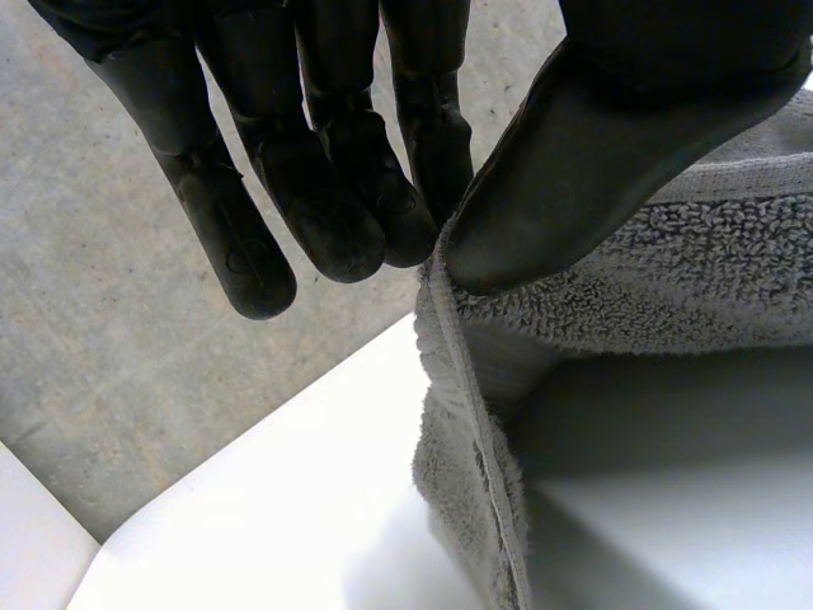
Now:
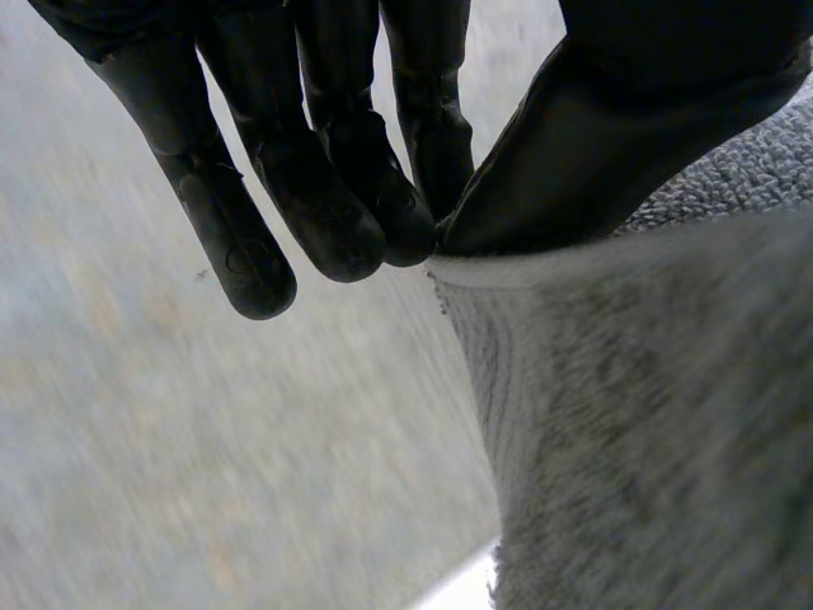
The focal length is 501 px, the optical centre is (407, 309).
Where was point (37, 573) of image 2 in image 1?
[53, 294]
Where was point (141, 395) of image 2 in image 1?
[107, 138]
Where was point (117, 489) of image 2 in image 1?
[104, 225]
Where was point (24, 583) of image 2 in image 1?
[45, 302]
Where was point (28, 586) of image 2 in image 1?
[48, 304]
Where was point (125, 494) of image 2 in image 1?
[112, 229]
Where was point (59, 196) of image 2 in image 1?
out of view
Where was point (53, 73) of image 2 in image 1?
out of view
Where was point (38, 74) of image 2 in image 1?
out of view
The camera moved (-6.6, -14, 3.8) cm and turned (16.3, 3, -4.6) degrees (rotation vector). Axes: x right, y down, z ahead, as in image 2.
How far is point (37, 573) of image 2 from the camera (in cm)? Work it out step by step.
In image 1: (53, 294)
Lens distortion: small
With the camera's turn undone = (53, 294) rotated by (-16.3, -3, 4.6) degrees = (-1, 410)
Disparity in y = 410 - 573 = -163 px
Pixels from centre = 410 - 309 = 101 px
Depth = (focal length * move down - pixels from centre * move ahead) / disparity = (501 * (-14) - 101 * 3.8) / (-163) = (-7014 - 383.8) / (-163) = -7397.8 / (-163) = 45.4 cm
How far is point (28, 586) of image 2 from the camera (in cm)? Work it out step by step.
In image 1: (48, 304)
Lens distortion: small
With the camera's turn undone = (48, 304) rotated by (-16.3, -3, 4.6) degrees = (-10, 420)
Disparity in y = 420 - 586 = -166 px
Pixels from centre = 420 - 309 = 111 px
Depth = (focal length * move down - pixels from centre * move ahead) / disparity = (501 * (-14) - 111 * 3.8) / (-166) = (-7014 - 421.8) / (-166) = -7435.8 / (-166) = 44.8 cm
